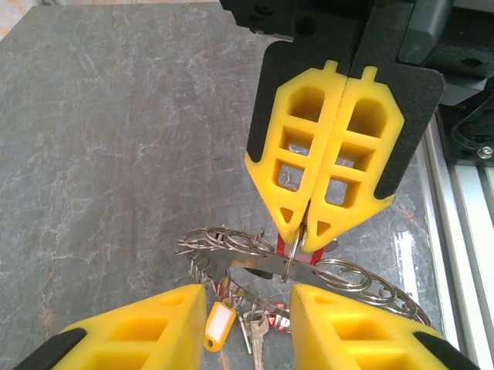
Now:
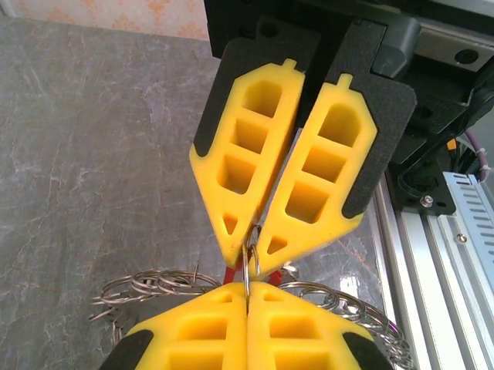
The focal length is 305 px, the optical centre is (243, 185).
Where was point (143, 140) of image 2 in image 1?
[190, 113]
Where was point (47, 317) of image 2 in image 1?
[128, 271]
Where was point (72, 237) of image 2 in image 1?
[140, 206]
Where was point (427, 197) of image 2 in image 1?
[485, 148]
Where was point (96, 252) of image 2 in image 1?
[161, 217]
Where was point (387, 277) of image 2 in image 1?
[437, 229]
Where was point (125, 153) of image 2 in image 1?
[176, 126]
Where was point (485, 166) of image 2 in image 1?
out of view
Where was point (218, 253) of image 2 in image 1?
[268, 215]
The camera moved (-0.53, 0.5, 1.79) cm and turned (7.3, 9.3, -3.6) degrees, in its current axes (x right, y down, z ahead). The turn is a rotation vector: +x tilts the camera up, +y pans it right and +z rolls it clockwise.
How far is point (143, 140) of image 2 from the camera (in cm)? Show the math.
Match in image 1: (190, 113)
Lens distortion: small
Corrected for the turn = (190, 113) rotated by (-7.3, -9.3, 3.6) degrees = (142, 146)
Shift in y = 146 - 140 = 6 px, too small to triangulate
Depth by eye ≈ 39.1 cm
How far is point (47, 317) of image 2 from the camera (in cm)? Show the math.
Match in image 1: (128, 271)
Lens distortion: small
Corrected for the turn = (128, 271) rotated by (-7.3, -9.3, 3.6) degrees = (53, 314)
Shift in x = 53 - 47 = 6 px, too small to triangulate
Depth by eye ≈ 25.3 cm
